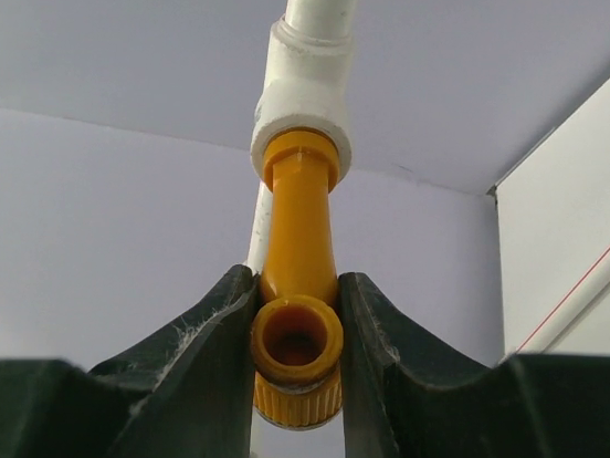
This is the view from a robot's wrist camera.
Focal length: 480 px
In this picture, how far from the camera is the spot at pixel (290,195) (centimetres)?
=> 14.8
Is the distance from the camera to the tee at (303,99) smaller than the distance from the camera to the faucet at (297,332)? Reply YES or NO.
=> NO
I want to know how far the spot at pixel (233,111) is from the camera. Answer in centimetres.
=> 75.2
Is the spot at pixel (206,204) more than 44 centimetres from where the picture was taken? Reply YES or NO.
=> YES
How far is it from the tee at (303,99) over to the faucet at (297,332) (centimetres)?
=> 8.8
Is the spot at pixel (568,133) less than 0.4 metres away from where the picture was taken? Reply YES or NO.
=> NO
